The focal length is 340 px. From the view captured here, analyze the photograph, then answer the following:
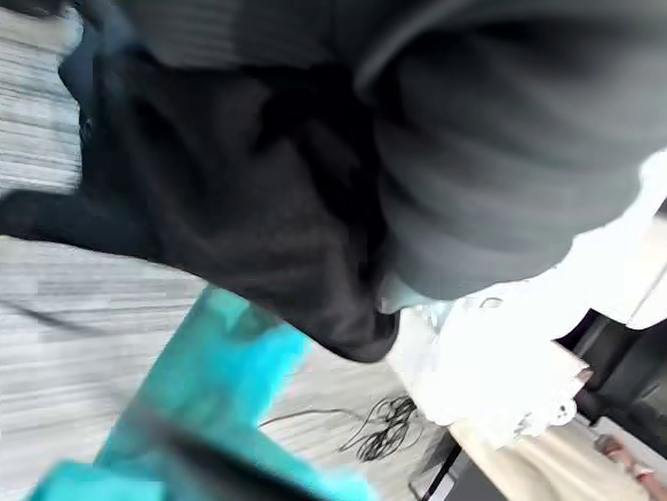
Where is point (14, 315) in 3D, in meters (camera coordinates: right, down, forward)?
(-0.564, 0.114, 0.619)

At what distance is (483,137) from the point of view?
0.066 m

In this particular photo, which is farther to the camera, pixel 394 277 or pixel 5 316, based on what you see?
pixel 5 316

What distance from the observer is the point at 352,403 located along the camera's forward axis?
120.4 centimetres

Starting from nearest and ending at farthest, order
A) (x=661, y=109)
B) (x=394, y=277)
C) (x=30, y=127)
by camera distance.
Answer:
(x=661, y=109) → (x=394, y=277) → (x=30, y=127)

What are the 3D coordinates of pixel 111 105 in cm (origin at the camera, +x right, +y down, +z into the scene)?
(-6.0, -3.9, 9.5)

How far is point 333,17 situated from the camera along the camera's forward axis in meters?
0.068

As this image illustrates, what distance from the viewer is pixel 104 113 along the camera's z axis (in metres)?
0.096

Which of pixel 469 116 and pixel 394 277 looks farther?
pixel 394 277

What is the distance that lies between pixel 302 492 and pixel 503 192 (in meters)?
0.104

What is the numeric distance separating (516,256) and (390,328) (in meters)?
0.056

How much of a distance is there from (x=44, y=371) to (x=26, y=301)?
16.1 centimetres

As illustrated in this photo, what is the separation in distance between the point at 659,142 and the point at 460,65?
0.133ft

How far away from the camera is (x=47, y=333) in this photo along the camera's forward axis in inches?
26.06

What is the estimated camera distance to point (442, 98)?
6.6cm

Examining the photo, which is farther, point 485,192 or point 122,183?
point 122,183

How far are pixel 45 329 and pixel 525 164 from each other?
841 millimetres

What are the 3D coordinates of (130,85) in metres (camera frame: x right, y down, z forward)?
(-0.053, -0.043, 0.092)

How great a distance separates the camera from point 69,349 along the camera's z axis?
2.279ft

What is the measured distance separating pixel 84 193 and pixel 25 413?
0.867m

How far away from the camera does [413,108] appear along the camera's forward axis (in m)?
0.070

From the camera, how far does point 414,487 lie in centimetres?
190.6

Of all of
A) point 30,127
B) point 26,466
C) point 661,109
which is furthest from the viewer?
point 26,466
